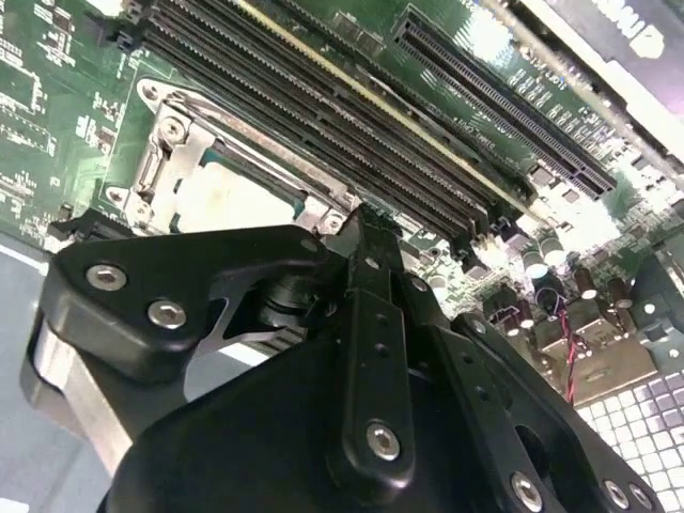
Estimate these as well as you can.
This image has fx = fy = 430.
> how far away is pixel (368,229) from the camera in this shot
Pixel (368,229) sits about 5.4 inches away.
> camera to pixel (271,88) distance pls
Pixel (271,88) sits about 5.5 inches away.
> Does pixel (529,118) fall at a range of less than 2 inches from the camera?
no
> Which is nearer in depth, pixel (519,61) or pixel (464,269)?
Pixel (519,61), I think.
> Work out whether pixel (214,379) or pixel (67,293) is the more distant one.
I'd go with pixel (214,379).
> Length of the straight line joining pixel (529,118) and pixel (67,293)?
5.0 inches or so.
